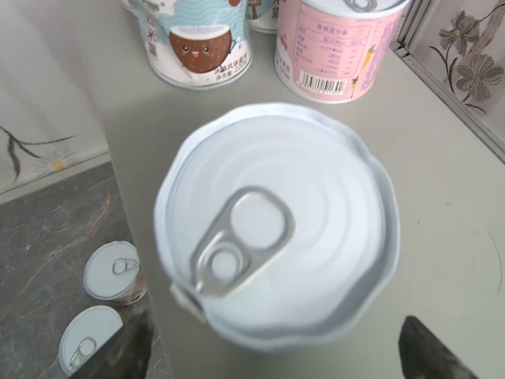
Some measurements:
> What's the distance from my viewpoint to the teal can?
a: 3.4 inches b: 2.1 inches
a
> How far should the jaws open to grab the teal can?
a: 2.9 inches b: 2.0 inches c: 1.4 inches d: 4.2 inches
a
